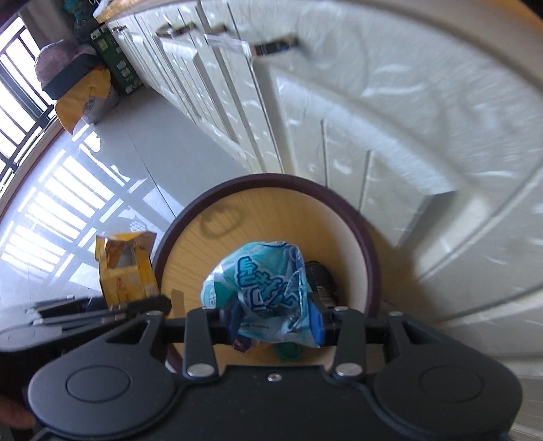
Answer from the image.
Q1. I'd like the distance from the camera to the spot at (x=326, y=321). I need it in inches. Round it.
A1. 4

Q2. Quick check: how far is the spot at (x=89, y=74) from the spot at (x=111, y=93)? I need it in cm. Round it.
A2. 18

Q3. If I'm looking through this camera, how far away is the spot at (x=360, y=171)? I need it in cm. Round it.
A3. 19

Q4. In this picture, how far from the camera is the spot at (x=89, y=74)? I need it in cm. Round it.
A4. 77

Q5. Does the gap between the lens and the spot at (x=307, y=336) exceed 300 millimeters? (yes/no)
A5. no

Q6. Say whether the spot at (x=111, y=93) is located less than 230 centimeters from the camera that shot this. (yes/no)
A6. yes

